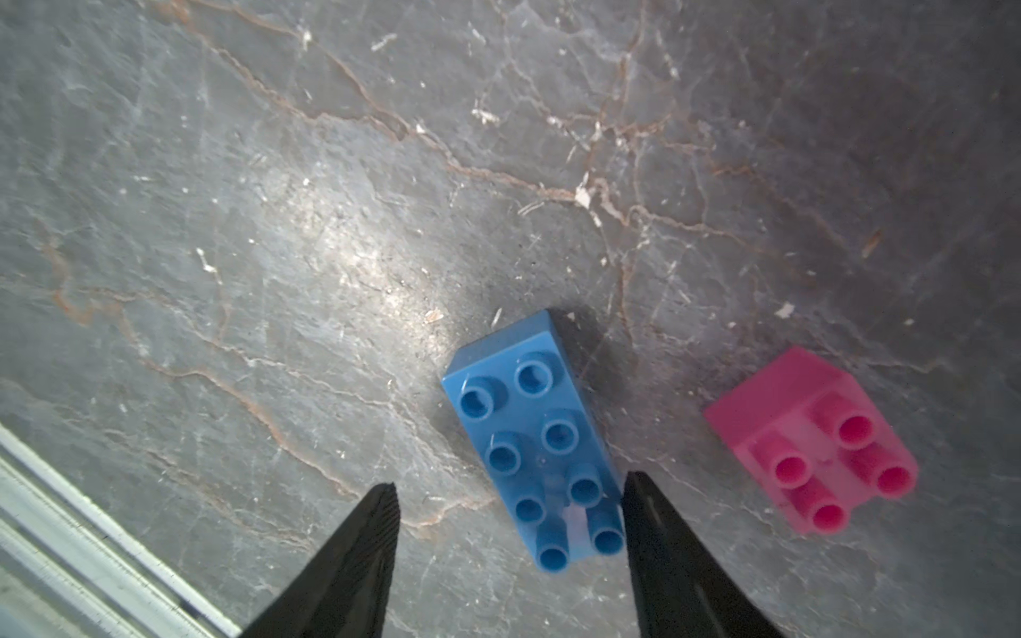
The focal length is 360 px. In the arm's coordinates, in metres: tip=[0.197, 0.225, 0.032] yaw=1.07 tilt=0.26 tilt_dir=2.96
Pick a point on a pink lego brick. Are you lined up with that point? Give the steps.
Pink lego brick: at (799, 424)
Going straight down, the gripper lands at: (504, 513)
Offset right in the picture ≈ 0.072 m
Offset up in the picture ≈ 0.027 m
Picture right, in the arm's axes = (cos(yaw), sin(yaw)) = (cos(1.07), sin(1.07)) = (0.480, 0.877)
Picture up, in the arm's axes = (-sin(yaw), cos(yaw)) = (-0.877, 0.480)
Move = offset right * picture right + offset up * picture up = 0.072 * (0.480, 0.877) + 0.027 * (-0.877, 0.480) = (0.011, 0.076) m
New position = tip + move = (0.197, 0.225) + (0.011, 0.076) = (0.208, 0.301) m
Distance to move = sqrt(0.011^2 + 0.076^2) = 0.077 m
Lined up (within 0.02 m)? 0.077 >= 0.02, so no
